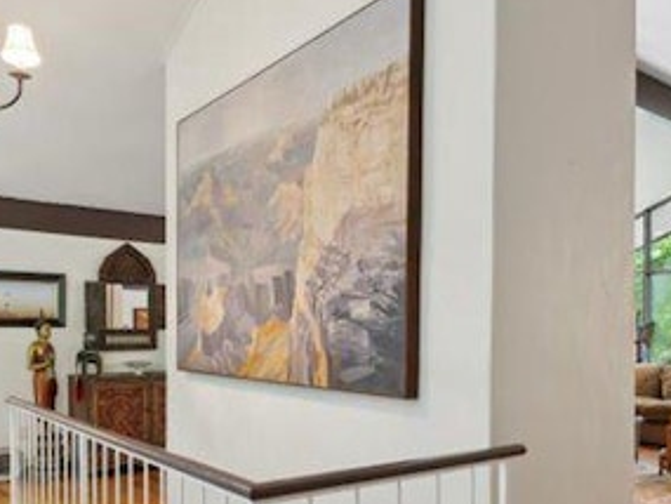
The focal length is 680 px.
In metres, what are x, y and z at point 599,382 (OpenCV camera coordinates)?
(1.08, 0.54, 2.71)

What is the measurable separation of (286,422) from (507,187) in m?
1.65

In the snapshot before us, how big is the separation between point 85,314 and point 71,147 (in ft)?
5.59

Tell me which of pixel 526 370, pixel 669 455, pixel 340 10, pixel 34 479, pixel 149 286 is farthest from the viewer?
pixel 149 286

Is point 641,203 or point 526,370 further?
point 641,203

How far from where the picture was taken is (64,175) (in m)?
6.43

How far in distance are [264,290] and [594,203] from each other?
1659 mm

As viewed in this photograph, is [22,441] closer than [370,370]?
No

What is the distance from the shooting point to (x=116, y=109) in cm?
583

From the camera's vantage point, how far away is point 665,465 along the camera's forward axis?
211 inches

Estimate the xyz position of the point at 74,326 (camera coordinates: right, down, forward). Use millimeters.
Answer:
(-2565, 769, 6776)

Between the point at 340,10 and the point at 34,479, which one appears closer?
the point at 340,10

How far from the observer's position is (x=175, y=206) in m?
4.77

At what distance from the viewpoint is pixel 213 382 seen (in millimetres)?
4083

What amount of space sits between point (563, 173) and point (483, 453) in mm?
1146

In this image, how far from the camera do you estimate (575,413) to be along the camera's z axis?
2583mm

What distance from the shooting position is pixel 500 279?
2.36 m

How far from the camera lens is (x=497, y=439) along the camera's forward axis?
2.28 meters

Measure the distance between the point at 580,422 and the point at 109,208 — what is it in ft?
18.4

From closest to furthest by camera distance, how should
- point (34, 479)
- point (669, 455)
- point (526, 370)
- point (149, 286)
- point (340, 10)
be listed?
1. point (526, 370)
2. point (340, 10)
3. point (34, 479)
4. point (669, 455)
5. point (149, 286)

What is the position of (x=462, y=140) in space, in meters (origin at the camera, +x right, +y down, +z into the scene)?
(0.46, -0.38, 2.49)

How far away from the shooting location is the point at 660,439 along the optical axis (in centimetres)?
647

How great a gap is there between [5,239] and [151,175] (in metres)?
1.45
